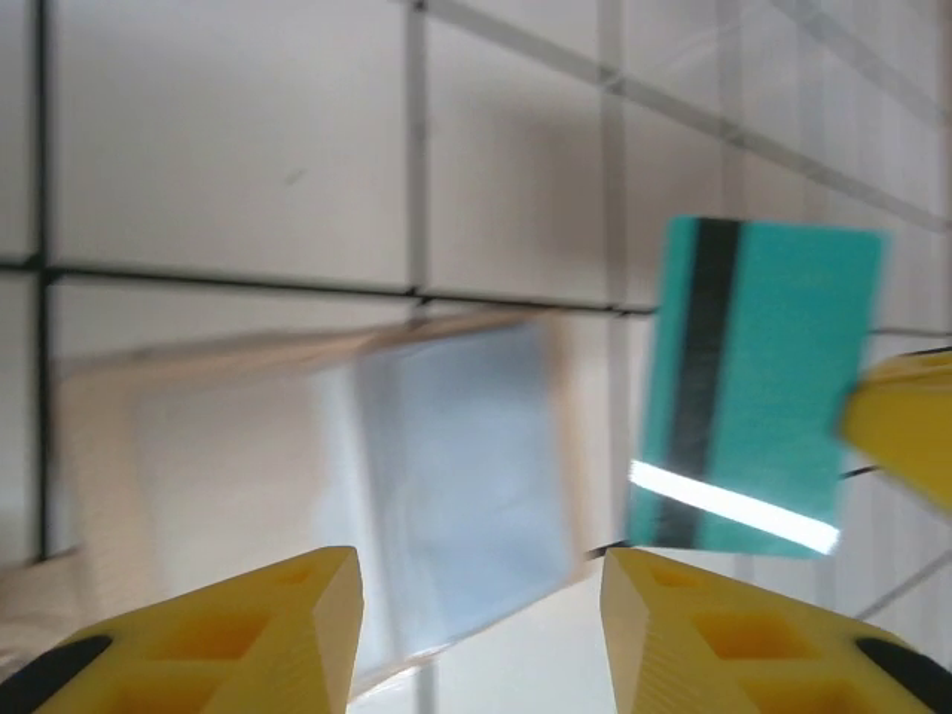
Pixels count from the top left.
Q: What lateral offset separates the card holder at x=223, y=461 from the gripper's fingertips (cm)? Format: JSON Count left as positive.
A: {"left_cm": 6.4}
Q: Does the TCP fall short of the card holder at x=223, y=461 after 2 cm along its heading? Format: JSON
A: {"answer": true}
